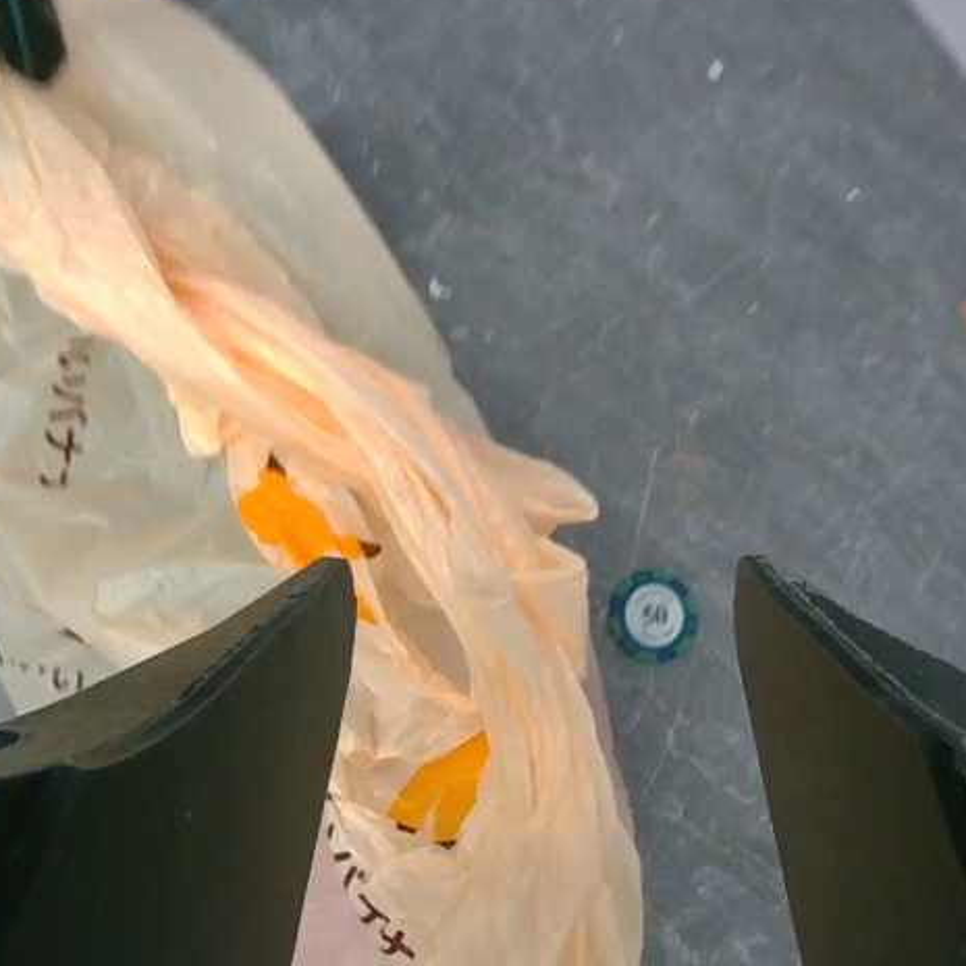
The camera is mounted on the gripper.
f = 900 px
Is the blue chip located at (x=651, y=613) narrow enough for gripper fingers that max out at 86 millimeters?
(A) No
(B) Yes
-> (B) Yes
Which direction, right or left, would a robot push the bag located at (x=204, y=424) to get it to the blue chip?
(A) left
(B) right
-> (B) right
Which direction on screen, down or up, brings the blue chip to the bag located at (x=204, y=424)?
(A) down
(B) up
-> (B) up
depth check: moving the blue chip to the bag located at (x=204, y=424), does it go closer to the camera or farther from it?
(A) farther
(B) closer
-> (B) closer
